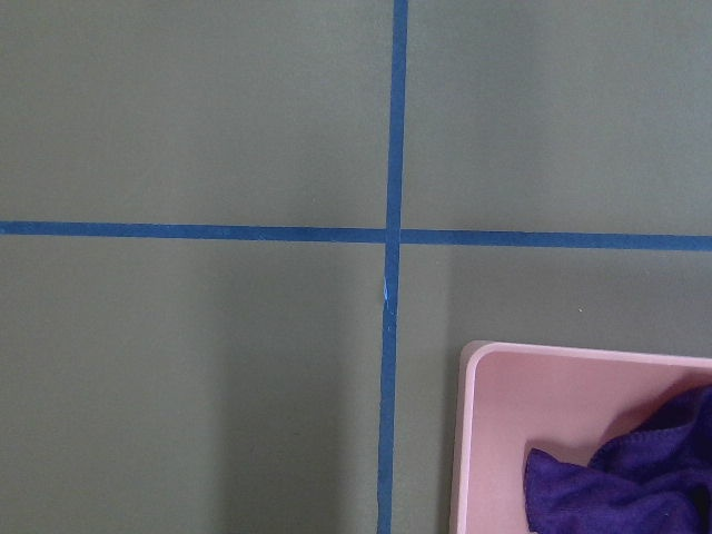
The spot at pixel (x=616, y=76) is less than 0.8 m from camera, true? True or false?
true
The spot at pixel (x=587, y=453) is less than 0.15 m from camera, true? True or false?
false
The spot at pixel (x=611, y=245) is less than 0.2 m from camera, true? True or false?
false
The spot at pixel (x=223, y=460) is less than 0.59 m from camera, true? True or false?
true
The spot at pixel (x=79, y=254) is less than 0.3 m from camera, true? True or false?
false
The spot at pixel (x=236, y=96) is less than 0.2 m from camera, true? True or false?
false
